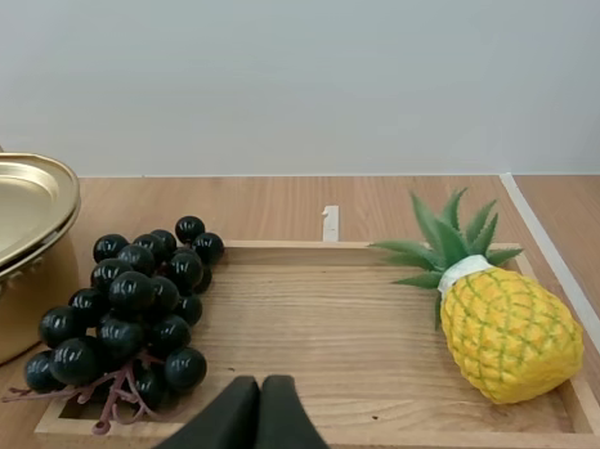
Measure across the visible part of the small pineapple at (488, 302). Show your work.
Actual size ≈ 13.2 cm
Endpoints: (416, 197), (549, 390)
Size in pixels = √((549 − 416)² + (390 − 197)²) = 234 px
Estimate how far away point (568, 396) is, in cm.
24.2
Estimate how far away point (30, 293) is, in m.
0.282
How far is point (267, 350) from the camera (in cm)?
28.6
